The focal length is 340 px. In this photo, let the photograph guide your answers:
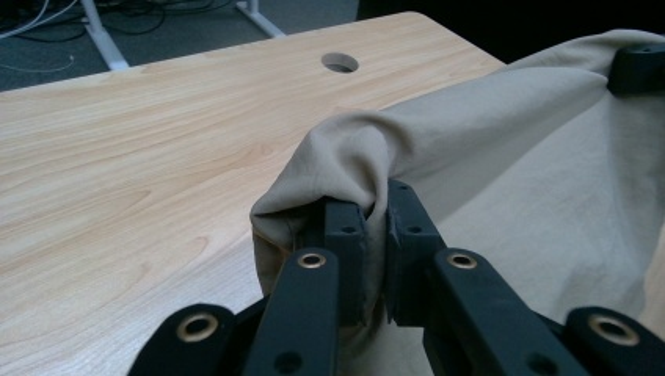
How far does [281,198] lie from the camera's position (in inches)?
3.98

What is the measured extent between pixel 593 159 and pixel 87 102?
400 mm

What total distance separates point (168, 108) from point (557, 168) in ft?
1.07

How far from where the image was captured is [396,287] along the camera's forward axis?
0.08m

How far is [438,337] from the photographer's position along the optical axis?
0.07 meters

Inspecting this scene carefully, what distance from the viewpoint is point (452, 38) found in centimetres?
55.6

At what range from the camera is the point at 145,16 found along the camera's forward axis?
1.68m

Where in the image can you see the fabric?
(353, 157)

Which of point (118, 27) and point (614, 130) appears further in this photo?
point (118, 27)

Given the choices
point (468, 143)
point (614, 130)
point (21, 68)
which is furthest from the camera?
point (21, 68)

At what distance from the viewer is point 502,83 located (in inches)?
5.73

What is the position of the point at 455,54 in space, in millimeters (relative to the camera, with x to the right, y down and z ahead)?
(189, -207, 522)

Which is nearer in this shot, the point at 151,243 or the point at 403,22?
the point at 151,243

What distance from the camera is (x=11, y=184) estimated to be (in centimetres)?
25.3

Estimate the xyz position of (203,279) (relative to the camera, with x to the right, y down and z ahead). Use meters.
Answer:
(-0.088, 0.062, 0.231)

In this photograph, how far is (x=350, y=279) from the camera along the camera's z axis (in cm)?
7.9

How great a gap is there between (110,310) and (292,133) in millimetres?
210

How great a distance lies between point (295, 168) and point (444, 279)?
2.23 inches
